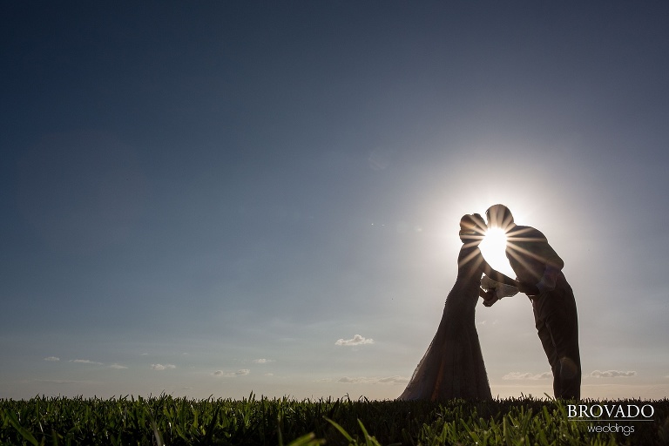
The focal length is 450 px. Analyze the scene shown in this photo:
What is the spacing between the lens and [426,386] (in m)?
8.09

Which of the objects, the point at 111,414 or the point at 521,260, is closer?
the point at 111,414

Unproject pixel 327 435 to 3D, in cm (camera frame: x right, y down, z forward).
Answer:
(-4, 117, 251)

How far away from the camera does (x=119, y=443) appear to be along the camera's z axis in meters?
2.53

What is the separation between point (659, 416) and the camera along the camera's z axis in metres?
3.73

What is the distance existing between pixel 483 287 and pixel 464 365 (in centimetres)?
170

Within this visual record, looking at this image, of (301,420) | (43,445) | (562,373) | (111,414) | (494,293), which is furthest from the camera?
(494,293)

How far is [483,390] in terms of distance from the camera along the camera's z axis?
8.20 meters

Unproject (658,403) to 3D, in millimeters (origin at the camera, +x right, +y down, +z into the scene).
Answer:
(3778, 2110, 5305)

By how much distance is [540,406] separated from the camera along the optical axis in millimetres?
5324

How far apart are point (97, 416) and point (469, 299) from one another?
6.67 m

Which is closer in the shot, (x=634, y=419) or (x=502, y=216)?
(x=634, y=419)

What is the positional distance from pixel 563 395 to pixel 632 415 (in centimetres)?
365

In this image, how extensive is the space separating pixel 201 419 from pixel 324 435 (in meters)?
1.34

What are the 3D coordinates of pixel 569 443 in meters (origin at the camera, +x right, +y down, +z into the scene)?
(1.28, 1.21, 2.49)

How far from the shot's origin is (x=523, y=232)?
8.09 m

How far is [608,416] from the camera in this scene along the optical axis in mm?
3725

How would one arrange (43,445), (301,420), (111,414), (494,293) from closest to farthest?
(43,445) → (301,420) → (111,414) → (494,293)

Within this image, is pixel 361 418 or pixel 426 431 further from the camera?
pixel 361 418

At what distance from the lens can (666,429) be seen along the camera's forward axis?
116 inches

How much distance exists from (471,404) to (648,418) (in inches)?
89.6

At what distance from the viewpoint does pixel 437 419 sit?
3562mm

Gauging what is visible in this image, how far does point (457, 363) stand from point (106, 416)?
6090mm
